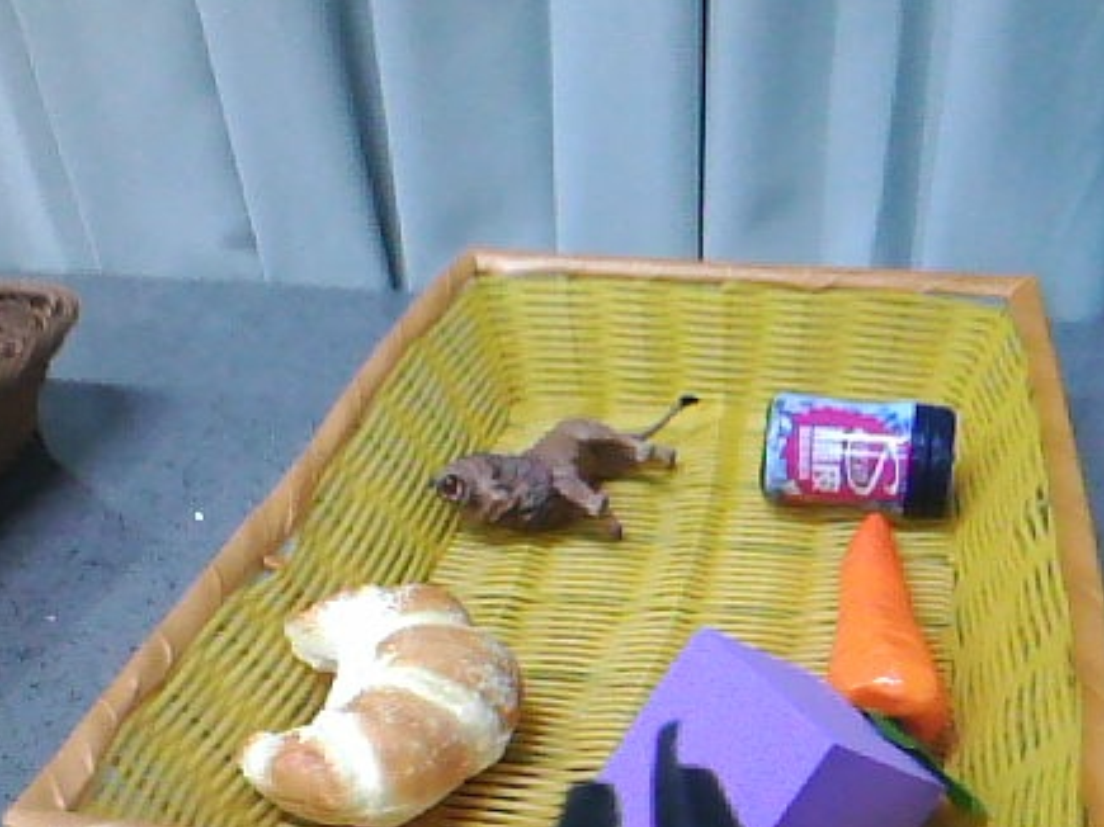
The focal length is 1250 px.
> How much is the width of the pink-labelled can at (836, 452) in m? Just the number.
0.044
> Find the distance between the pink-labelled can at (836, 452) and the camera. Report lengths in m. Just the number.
0.519
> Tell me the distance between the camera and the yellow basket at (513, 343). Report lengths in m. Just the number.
0.626
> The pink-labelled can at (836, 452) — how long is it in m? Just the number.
0.077
